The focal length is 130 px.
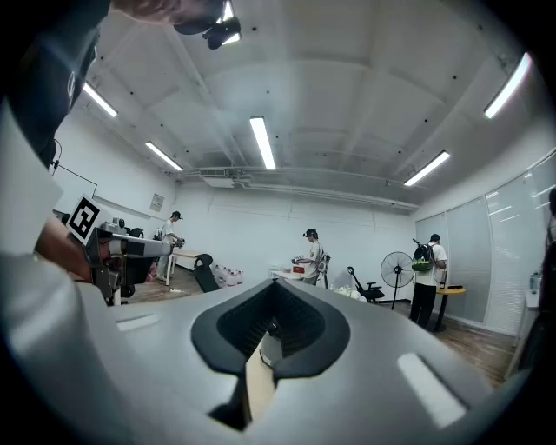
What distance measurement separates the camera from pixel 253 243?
11.517ft

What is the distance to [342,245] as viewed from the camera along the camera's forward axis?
10.584 feet

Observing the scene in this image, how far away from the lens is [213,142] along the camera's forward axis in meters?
2.88

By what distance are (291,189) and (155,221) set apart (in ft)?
15.62

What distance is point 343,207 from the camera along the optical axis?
3.52 meters

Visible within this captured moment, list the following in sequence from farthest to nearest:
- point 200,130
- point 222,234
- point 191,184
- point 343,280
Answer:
point 191,184 → point 222,234 → point 343,280 → point 200,130

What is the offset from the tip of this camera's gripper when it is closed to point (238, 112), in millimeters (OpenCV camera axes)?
(-789, -2211, 2095)

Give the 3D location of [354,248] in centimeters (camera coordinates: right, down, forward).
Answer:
(205.6, 82.1, 315.9)

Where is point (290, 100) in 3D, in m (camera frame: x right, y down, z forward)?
(0.247, -2.168, 1.931)

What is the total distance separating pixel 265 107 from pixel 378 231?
13.647ft

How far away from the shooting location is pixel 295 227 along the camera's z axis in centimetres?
351.4

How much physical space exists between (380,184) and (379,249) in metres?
1.96

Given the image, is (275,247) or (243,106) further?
(275,247)

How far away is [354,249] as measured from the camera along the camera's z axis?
3151 millimetres

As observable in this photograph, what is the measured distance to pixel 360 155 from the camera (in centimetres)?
277.0

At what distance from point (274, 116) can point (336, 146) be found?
1645 millimetres

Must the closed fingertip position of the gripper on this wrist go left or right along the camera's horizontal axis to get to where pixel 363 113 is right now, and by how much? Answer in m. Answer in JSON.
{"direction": "right", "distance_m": 1.567}

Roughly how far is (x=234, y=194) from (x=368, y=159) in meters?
4.08

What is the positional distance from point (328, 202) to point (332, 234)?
2.991ft

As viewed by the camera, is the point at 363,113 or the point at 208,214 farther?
the point at 208,214

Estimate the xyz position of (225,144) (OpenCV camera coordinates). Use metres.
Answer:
(-1.319, -1.856, 2.951)

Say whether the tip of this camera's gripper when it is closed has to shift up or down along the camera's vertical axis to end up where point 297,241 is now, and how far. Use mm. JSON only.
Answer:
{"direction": "down", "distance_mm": 573}

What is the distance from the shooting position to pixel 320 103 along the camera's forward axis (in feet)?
6.26

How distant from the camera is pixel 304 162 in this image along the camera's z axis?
356.7 centimetres

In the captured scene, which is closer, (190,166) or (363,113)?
(363,113)

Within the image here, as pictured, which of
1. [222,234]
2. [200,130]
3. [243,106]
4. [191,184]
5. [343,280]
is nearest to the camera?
[243,106]

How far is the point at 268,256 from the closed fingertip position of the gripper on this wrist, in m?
3.40
